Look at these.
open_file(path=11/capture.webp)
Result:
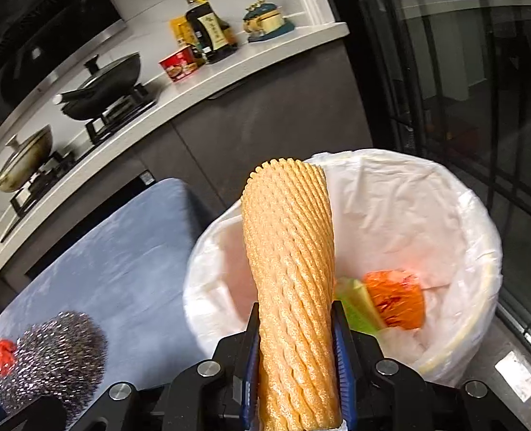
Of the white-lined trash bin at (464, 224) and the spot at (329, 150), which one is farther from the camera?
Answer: spot at (329, 150)
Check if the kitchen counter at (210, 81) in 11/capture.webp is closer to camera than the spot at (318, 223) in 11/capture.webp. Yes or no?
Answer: No
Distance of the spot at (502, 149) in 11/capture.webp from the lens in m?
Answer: 0.451
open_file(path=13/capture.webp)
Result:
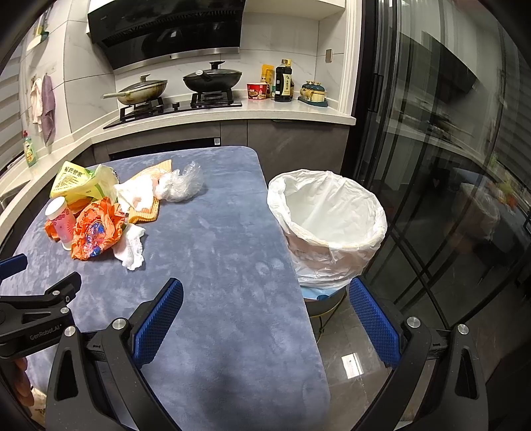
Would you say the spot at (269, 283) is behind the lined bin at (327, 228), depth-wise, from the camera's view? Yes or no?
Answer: No
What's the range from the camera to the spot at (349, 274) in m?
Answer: 0.373
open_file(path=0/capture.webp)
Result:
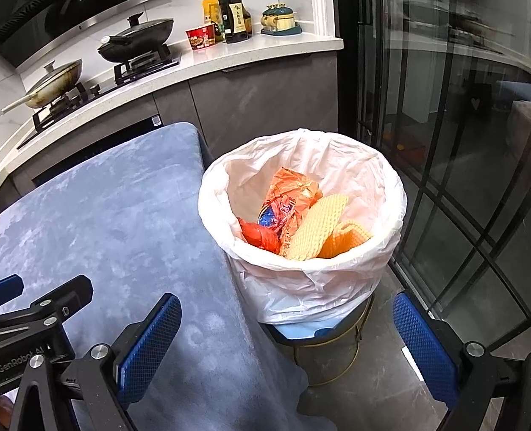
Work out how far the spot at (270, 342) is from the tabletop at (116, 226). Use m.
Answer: 0.249
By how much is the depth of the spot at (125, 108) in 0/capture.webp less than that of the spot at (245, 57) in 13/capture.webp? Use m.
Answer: 0.320
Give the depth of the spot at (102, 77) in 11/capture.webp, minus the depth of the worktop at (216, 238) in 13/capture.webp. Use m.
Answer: 0.409
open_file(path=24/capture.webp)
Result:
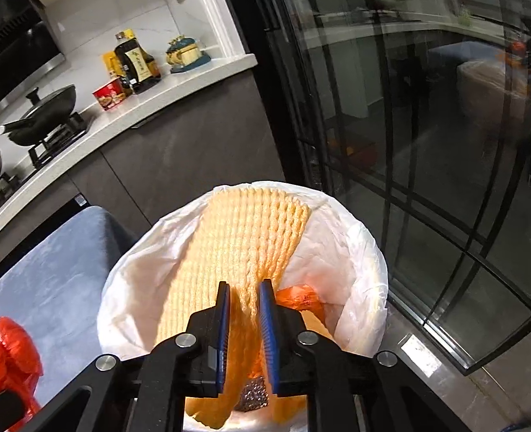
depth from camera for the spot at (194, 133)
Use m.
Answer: 0.720
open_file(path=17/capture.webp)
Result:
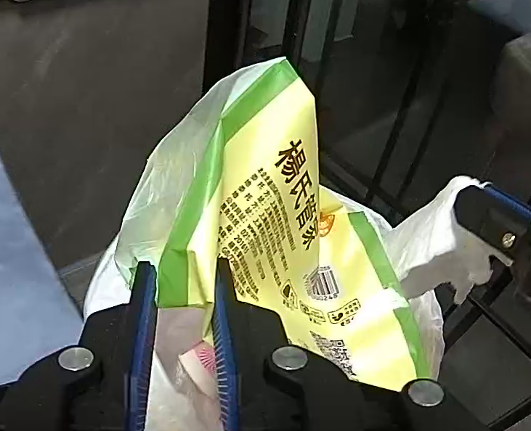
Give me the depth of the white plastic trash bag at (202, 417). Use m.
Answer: 0.233
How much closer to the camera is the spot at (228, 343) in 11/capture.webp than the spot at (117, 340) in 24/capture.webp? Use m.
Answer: 0.082
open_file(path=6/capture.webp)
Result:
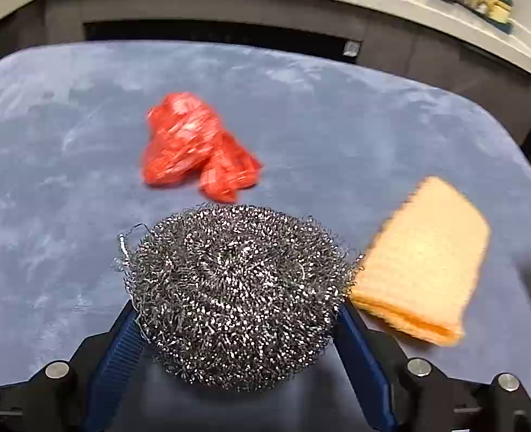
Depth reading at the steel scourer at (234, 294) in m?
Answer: 0.107
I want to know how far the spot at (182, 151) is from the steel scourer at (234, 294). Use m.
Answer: 0.107
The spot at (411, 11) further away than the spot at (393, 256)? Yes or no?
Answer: Yes
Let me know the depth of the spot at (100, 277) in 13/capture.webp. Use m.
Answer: 0.225
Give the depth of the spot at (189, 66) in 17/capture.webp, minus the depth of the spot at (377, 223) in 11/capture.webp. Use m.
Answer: 0.550
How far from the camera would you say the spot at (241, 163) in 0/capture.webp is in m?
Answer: 0.384
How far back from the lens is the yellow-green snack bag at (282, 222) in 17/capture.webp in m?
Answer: 0.140
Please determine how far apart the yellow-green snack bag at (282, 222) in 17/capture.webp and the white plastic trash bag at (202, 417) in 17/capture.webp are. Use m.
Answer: 0.150
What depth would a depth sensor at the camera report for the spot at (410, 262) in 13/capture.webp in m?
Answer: 0.646
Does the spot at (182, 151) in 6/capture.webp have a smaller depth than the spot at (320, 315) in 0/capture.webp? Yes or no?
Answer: Yes
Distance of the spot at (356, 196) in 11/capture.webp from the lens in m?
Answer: 0.324
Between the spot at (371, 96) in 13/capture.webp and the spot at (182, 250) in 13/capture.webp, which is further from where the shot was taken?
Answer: spot at (371, 96) in 13/capture.webp
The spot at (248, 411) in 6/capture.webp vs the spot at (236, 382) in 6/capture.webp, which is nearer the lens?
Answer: spot at (236, 382) in 6/capture.webp
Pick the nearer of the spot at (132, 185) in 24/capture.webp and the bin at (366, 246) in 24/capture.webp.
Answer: bin at (366, 246) in 24/capture.webp
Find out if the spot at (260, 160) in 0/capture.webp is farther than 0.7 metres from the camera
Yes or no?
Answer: No
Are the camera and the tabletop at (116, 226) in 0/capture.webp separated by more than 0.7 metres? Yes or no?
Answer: No
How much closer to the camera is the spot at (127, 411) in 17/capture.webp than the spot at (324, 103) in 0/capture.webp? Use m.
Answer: 0.821
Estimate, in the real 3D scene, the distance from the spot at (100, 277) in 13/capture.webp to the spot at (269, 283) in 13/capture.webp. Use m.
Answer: 0.252
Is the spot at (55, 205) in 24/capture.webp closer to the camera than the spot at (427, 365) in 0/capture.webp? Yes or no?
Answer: No
